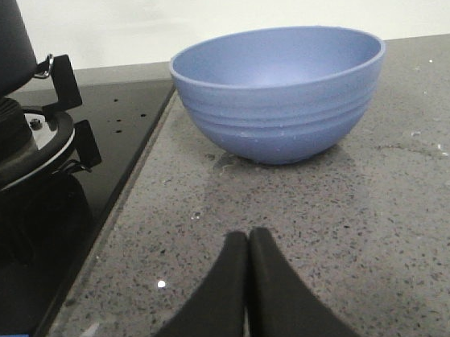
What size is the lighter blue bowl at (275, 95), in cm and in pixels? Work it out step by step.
Physical span ≈ 12.2 cm
Edges: (184, 103), (374, 88)
Span in the image = sqrt((374 - 184)^2 + (103 - 88)^2) = 191 px
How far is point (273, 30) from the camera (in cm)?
34.4
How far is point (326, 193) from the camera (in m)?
0.25
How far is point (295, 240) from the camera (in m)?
0.22
